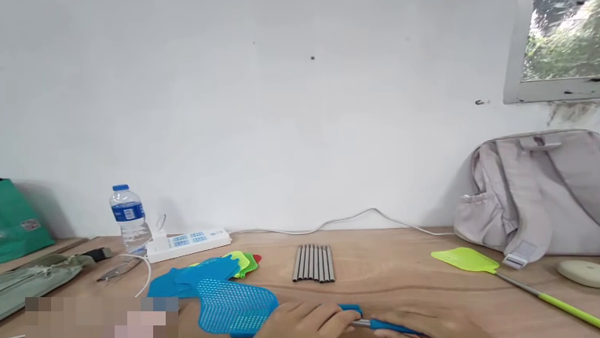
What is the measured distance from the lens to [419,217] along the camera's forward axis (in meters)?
0.70

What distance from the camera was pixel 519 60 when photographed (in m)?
0.67

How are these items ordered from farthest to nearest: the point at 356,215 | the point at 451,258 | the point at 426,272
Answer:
1. the point at 356,215
2. the point at 451,258
3. the point at 426,272

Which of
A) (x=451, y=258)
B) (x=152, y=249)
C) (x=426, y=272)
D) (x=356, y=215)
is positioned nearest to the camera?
(x=426, y=272)

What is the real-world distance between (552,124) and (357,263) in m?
0.69

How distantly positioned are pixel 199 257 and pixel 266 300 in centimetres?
36.8

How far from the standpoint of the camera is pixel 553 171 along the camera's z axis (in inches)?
23.11

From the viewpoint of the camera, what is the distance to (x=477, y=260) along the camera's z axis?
1.647 ft

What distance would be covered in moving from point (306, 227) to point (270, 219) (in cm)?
10.9

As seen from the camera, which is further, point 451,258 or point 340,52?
point 340,52

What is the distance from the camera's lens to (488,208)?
0.55 meters

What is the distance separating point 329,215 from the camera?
0.69 m

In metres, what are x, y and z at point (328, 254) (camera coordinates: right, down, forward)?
(0.067, 0.264, 0.562)

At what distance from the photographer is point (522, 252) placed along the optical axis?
0.46 m

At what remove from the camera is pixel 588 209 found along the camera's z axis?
0.53 metres

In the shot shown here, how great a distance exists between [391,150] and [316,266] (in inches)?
16.76

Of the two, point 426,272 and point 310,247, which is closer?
point 426,272

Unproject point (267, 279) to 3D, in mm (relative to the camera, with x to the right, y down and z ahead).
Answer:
(-65, 286, 464)

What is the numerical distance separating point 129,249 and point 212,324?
50.2 cm

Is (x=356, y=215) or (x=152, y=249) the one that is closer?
(x=152, y=249)

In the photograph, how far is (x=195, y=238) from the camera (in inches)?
25.61

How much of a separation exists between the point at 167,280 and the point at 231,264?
0.422 feet

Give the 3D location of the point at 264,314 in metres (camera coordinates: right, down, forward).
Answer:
(-0.041, 0.222, 0.268)
